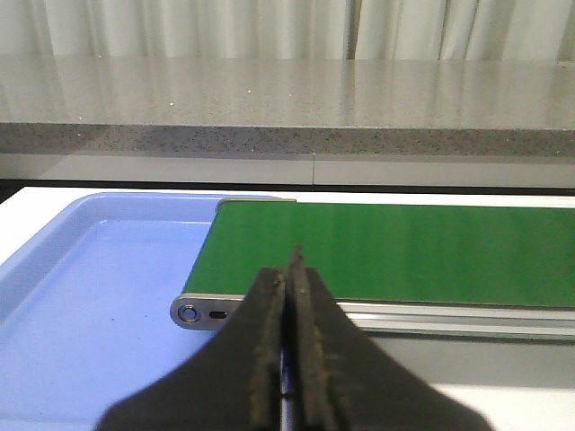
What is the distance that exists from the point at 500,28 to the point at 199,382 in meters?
1.258

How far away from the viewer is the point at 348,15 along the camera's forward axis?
1.098 metres

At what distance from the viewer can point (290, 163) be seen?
0.618 metres

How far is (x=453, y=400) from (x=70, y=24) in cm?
130.4

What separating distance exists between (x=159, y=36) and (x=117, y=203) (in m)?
0.762

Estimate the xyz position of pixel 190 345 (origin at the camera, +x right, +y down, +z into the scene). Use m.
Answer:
(-0.078, 0.119, 0.351)

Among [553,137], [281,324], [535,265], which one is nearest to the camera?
[281,324]

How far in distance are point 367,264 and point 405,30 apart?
0.925m

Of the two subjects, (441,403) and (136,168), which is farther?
(136,168)

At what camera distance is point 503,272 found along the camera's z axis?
330 millimetres

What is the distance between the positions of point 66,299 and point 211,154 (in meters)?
0.271

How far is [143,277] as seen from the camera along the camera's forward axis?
0.433 meters

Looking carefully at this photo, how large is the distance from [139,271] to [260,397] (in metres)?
0.407

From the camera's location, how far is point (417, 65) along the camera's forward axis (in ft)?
3.436

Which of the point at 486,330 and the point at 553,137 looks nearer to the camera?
the point at 486,330

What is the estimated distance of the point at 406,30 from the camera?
1.105 m

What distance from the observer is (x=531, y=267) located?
336 millimetres

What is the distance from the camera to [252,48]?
3.810 feet

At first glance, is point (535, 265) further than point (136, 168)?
No

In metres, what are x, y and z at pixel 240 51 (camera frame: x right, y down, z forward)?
(-0.125, -0.375, 1.150)

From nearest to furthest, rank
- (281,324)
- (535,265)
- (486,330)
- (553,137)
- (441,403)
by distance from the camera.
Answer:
(441,403), (281,324), (486,330), (535,265), (553,137)

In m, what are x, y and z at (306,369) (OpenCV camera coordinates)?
(0.003, 0.030, 0.077)

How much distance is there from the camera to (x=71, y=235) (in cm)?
48.4
